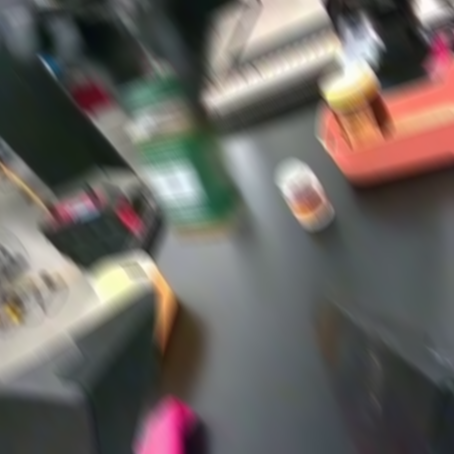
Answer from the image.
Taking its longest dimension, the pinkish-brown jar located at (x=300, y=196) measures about 7.0 cm.
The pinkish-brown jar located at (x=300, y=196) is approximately 3.9 cm in width.
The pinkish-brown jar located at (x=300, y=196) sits 43.1 cm from the camera.
